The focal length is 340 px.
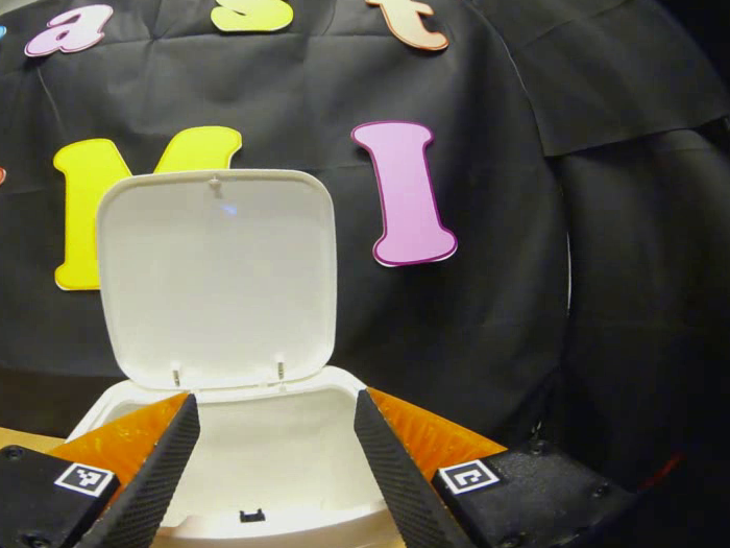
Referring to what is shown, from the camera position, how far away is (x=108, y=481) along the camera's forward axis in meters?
0.051

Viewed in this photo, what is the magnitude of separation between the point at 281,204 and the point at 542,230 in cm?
56.8

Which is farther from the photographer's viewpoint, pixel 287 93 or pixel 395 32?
pixel 395 32

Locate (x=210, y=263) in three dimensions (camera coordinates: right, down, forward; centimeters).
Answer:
(-11.6, -0.9, 23.1)

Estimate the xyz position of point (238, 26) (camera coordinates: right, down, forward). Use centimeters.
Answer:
(-22.6, -60.0, 48.4)

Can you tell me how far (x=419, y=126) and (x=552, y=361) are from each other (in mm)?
606

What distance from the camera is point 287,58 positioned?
541mm

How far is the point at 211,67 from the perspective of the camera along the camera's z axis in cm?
47.1

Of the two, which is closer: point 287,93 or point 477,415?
point 287,93

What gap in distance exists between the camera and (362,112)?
23.52 inches

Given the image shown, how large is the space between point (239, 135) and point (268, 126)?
0.056 metres

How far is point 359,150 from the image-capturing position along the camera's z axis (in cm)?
57.1

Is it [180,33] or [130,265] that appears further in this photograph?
[180,33]

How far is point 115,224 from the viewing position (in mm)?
192

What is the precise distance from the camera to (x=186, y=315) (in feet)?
0.740

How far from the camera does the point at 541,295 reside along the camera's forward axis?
60.9 centimetres

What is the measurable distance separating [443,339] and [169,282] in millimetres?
512
